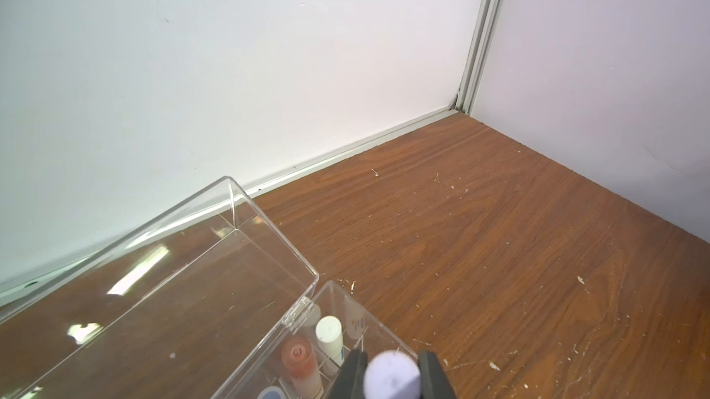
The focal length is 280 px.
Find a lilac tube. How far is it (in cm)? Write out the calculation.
Position in the image: (392, 381)
Edge pixels: (362, 387), (421, 387)
Apparent size = 421 - 362 = 59 px
Real size ≈ 1.6 cm
Depth = focal length · real size / apparent size = 280 · 1.6 / 59 = 7.6 cm
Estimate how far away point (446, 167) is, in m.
0.48
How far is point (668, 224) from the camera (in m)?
0.43
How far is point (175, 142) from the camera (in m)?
0.34
